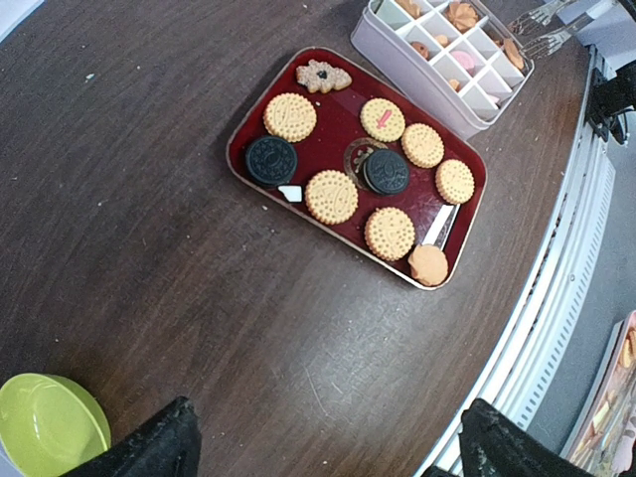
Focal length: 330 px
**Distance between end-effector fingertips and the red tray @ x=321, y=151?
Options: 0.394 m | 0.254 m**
0.254 m

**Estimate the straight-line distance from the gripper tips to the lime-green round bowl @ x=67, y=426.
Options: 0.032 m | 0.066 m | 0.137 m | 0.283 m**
0.283 m

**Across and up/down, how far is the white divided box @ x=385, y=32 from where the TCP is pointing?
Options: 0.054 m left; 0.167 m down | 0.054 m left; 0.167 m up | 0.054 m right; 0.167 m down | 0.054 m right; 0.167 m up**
0.054 m right; 0.167 m up

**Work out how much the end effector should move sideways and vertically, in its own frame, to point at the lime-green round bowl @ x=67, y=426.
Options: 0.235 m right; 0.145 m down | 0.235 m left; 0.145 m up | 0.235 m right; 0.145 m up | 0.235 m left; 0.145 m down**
0.235 m left; 0.145 m down

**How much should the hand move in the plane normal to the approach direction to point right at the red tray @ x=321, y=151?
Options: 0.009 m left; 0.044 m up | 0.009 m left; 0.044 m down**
0.009 m left; 0.044 m up

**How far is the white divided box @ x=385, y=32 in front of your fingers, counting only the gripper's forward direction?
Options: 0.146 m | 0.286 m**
0.286 m

